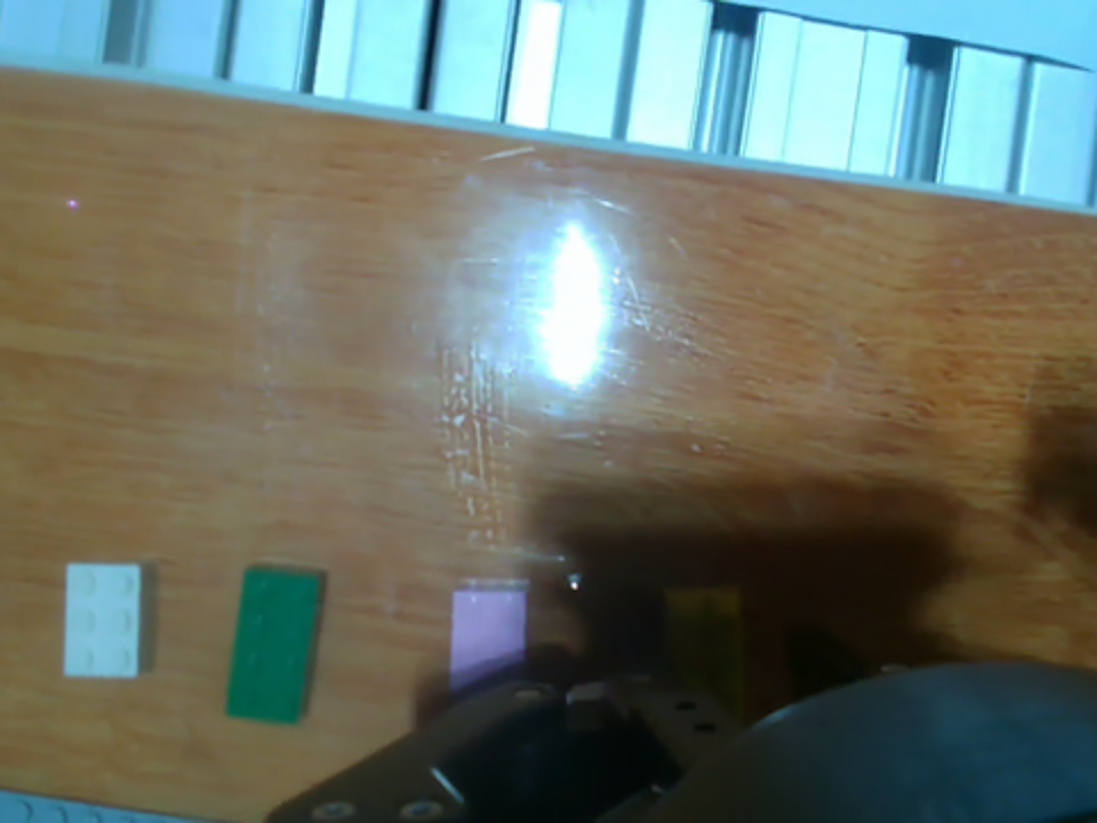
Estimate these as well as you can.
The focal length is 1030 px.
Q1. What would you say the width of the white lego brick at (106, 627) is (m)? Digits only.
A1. 0.016

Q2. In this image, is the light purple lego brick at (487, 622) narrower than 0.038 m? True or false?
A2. true

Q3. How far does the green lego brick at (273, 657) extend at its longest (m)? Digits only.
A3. 0.033

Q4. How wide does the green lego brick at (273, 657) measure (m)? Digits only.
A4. 0.017

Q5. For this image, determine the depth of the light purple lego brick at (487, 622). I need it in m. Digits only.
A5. 0.226

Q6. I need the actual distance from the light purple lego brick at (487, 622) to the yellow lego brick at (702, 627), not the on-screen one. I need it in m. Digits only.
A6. 0.049

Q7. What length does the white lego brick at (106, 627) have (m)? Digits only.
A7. 0.024

